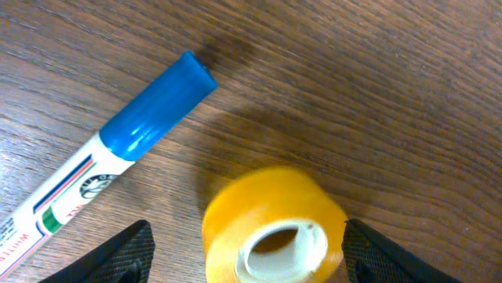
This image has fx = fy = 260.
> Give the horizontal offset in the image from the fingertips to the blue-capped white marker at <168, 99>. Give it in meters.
left: 0.024 meters
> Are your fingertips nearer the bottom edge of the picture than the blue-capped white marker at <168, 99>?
yes
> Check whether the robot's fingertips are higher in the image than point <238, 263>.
yes
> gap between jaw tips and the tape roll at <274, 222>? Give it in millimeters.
~11 millimeters
